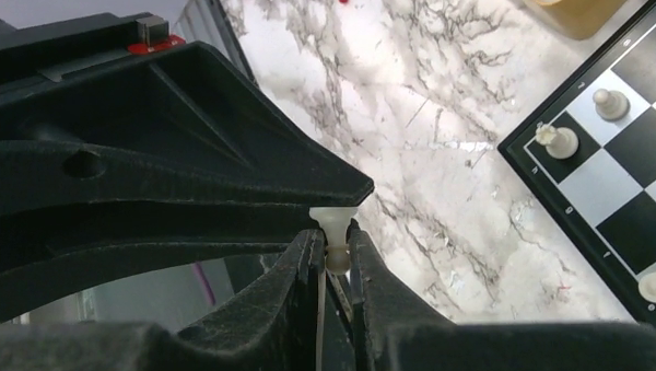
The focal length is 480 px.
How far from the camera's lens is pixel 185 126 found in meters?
0.153

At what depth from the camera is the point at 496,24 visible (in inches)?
13.03

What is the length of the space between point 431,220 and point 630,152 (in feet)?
0.472

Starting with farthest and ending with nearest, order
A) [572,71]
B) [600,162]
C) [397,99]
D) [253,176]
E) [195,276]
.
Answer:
[195,276]
[397,99]
[572,71]
[600,162]
[253,176]

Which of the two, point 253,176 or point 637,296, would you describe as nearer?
point 253,176

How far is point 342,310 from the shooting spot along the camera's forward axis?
40.7 cm

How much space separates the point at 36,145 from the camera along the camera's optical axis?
11.5 cm

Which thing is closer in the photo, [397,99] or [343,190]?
[343,190]

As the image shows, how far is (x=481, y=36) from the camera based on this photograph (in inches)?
13.34

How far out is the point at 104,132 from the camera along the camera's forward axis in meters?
0.143

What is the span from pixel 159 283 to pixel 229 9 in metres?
0.363

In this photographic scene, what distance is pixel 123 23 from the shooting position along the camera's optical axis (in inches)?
6.13

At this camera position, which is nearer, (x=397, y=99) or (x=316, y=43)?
(x=397, y=99)

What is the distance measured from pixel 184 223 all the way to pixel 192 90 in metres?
0.048

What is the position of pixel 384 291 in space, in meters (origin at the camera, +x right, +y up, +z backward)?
(0.011, -0.021, -0.093)

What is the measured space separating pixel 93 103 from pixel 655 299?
253mm

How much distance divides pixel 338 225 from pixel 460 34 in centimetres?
26.0

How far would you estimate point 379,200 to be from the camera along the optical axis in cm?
39.2

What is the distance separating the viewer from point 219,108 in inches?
6.43

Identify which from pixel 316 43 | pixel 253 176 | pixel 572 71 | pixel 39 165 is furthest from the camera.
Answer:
pixel 316 43

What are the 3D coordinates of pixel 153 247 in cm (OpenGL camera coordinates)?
(-5.2, -1.9, -14.5)

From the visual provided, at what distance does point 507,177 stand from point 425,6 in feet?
0.538

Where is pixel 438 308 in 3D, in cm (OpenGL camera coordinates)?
(8.0, -8.8, -33.7)
